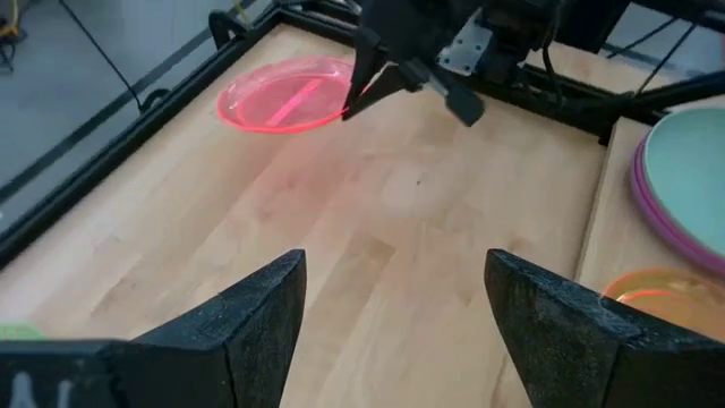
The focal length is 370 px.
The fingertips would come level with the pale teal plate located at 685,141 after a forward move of 11.6 inches.
